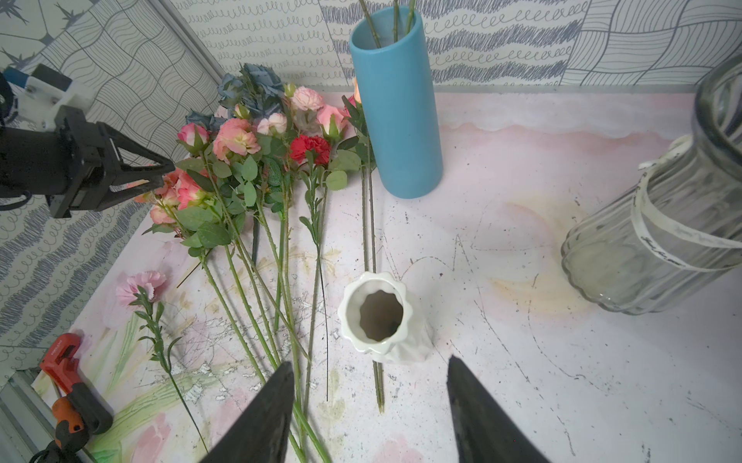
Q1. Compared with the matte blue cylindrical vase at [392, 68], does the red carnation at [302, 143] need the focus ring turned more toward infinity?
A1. yes

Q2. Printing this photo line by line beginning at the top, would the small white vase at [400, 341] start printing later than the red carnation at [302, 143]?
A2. yes

